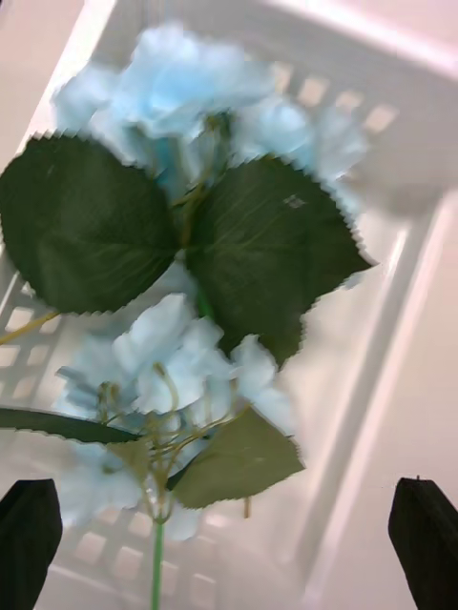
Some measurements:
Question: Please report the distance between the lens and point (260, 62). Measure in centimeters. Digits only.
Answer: 24.6

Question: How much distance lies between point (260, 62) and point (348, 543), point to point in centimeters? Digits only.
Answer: 37.2

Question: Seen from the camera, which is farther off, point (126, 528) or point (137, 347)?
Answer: point (126, 528)

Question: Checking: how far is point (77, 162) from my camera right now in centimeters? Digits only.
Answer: 17.2

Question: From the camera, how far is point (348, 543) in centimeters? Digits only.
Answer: 30.5

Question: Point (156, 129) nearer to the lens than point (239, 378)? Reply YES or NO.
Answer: YES

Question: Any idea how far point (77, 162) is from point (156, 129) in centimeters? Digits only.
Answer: 4.0

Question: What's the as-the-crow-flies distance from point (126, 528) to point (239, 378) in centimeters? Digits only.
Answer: 14.0

